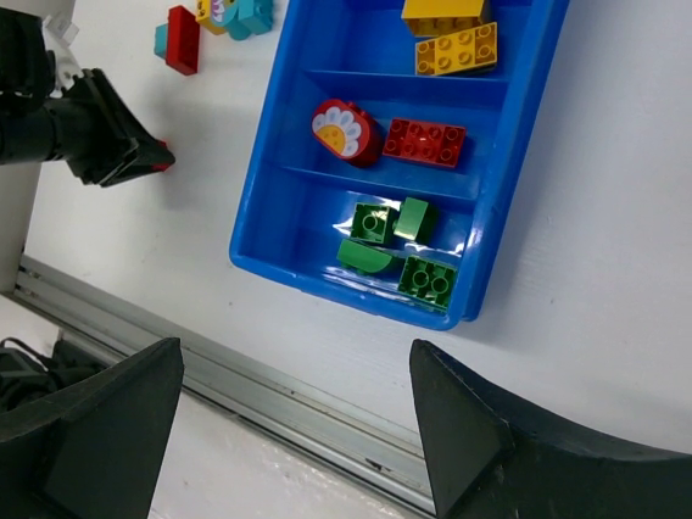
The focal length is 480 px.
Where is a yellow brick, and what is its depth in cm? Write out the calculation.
Location: (461, 51)
Edges: (415, 61), (496, 43)
Size in the image = sqrt((496 - 415)^2 + (61 - 43)^2) = 83 px
Actual size ≈ 6.2 cm
Depth = focal length * actual size / size in the image = 480 * 6.2 / 83 = 35.9 cm
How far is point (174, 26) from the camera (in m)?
0.522
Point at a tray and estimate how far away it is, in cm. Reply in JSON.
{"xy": [344, 49], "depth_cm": 43.9}
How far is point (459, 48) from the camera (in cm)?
37.0
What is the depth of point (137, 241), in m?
0.584
